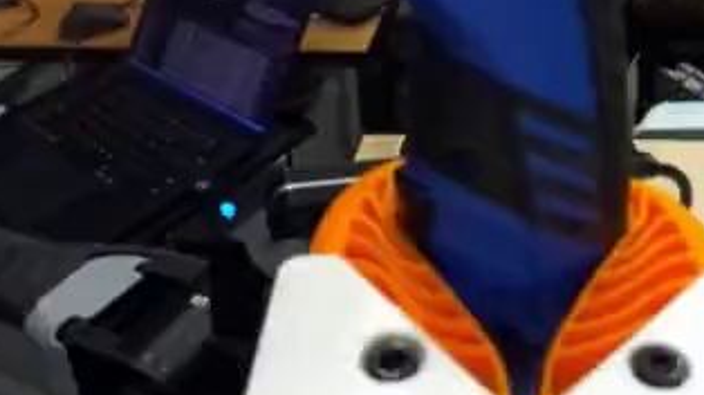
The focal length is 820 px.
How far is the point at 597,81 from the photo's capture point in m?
0.118

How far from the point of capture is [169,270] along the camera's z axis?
1.367 ft

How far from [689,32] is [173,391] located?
80.24 inches

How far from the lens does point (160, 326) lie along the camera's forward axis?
0.388m

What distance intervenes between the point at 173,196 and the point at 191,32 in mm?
245

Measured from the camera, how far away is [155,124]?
98.1cm

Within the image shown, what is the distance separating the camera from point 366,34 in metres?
1.459

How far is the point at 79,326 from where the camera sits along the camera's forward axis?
39.1 centimetres

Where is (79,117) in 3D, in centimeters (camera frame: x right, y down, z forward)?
(-31.3, -9.6, 103.0)

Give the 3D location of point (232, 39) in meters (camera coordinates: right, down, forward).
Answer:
(-0.134, -0.182, 0.965)

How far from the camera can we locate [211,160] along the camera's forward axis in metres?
0.900

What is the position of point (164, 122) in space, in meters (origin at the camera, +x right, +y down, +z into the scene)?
(-0.208, -0.087, 0.980)

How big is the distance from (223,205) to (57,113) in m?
0.296

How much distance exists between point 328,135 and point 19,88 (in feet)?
5.341

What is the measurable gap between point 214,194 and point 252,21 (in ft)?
0.691

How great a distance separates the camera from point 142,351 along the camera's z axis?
0.375 meters

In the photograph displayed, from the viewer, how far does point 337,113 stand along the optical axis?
6.081 feet
